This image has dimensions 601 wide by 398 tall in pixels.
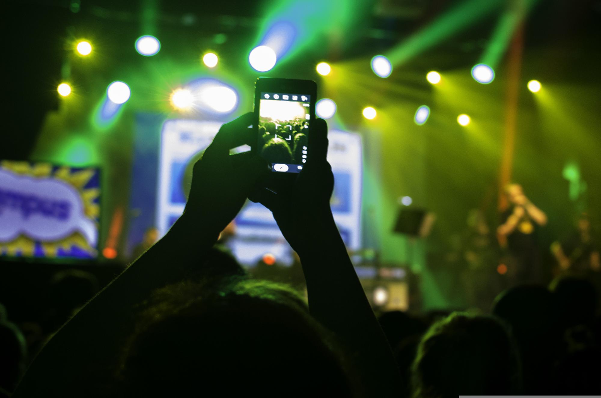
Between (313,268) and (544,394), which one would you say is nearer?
(313,268)

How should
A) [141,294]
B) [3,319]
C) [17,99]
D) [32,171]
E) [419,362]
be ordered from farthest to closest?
[32,171] > [17,99] > [3,319] > [419,362] > [141,294]

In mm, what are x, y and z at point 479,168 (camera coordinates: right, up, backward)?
(3196, 553, -9398)

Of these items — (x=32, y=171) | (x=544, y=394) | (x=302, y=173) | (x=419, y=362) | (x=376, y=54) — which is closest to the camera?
(x=302, y=173)

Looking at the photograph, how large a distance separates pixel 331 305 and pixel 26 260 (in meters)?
6.23

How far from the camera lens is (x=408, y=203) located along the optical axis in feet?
32.3

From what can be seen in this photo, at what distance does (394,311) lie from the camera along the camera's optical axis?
2.38 meters

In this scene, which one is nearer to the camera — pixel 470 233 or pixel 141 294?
pixel 141 294

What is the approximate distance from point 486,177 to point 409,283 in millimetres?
2706

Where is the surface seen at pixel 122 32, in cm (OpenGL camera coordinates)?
(-182, 170, -537)

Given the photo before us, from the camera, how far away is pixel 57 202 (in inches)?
299

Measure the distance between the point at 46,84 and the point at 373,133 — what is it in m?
6.87

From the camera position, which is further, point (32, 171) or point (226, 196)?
point (32, 171)

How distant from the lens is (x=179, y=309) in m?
0.55

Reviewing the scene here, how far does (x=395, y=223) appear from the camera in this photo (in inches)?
323

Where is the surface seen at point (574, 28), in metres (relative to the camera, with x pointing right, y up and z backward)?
(3.17, 1.97, -6.08)

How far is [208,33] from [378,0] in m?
1.82

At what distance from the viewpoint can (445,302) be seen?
9.47 m

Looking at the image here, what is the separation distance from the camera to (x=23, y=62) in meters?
3.58

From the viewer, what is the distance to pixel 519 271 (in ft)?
25.2

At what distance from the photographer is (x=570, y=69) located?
664cm

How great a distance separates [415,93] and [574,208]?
314cm

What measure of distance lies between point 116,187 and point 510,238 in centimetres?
639
